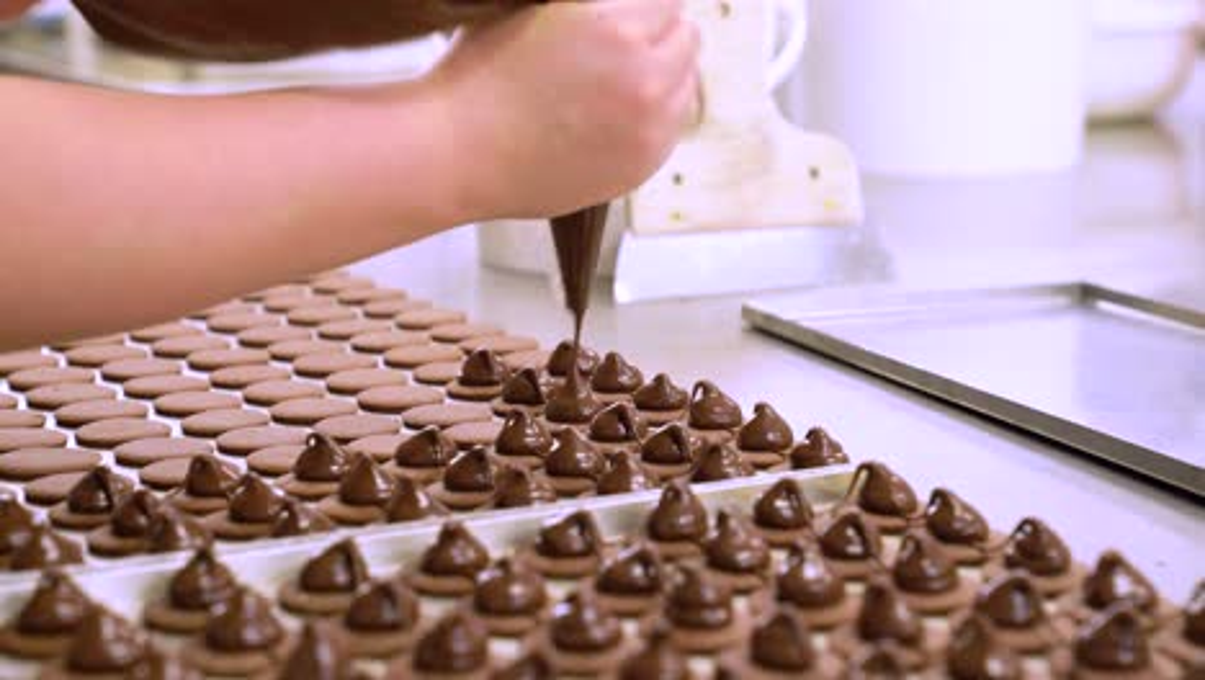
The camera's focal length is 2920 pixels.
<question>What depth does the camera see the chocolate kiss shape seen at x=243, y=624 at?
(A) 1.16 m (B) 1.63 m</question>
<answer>A</answer>
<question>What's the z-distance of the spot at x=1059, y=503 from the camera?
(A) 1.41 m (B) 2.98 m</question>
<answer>A</answer>
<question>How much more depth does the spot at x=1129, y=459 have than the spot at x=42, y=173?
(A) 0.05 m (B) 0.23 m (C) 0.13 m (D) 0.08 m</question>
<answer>B</answer>
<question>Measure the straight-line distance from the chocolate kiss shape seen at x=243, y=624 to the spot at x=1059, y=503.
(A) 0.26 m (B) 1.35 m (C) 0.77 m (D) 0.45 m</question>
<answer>D</answer>
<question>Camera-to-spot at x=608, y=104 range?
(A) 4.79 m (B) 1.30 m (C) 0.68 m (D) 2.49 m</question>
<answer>B</answer>
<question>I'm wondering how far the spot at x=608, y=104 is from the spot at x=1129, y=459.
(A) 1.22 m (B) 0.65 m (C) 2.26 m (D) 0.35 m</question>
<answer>D</answer>
